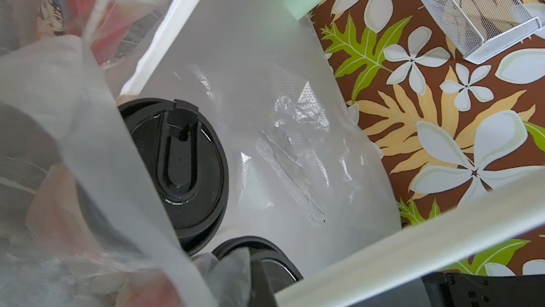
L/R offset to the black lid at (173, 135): left: 1.5 inches
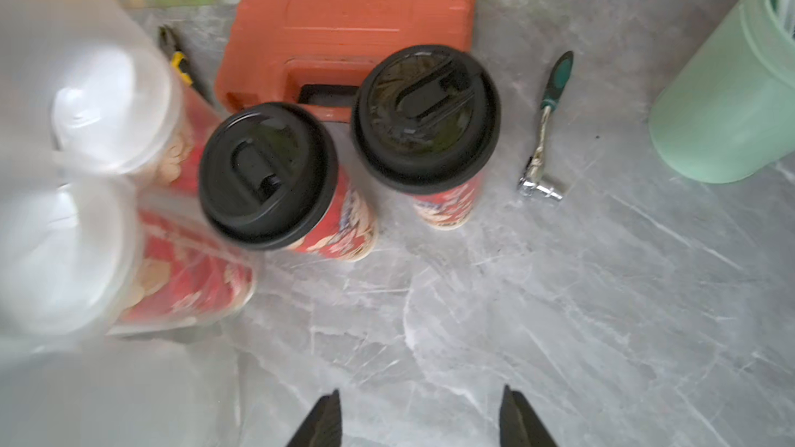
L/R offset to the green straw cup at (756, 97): right: 8.9 inches
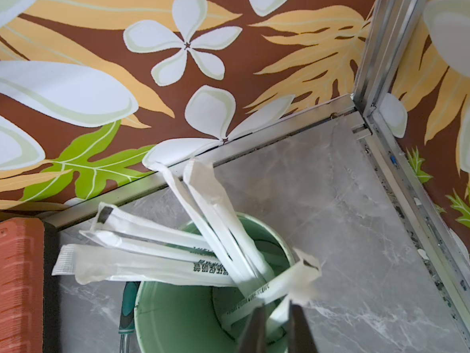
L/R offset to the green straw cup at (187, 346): left: 2.5 inches
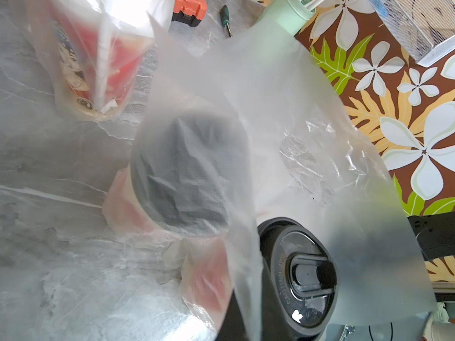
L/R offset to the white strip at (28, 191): left: 9.1 inches
